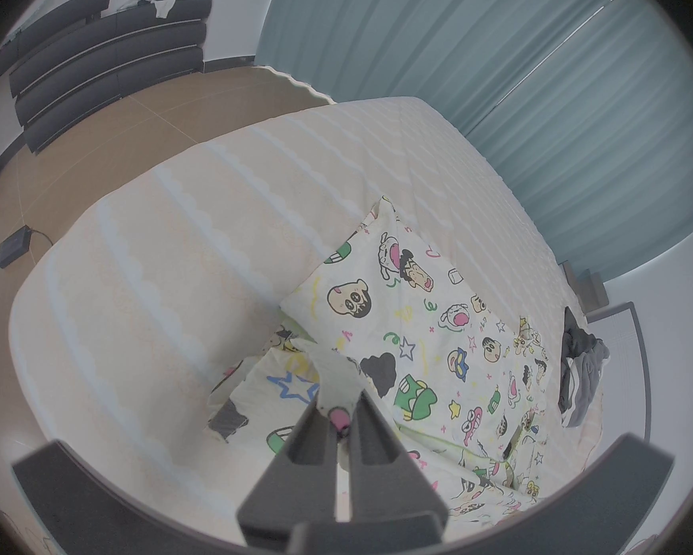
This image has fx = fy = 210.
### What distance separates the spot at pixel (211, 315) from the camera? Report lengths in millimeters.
~144 millimeters

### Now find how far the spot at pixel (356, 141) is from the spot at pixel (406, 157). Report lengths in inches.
~4.9 inches

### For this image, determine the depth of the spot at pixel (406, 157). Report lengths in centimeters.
~39.8 centimeters

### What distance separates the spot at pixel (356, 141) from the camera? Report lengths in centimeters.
~34.0 centimeters

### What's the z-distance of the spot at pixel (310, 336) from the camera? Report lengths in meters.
~0.164 meters

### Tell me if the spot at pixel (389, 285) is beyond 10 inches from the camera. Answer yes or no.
no

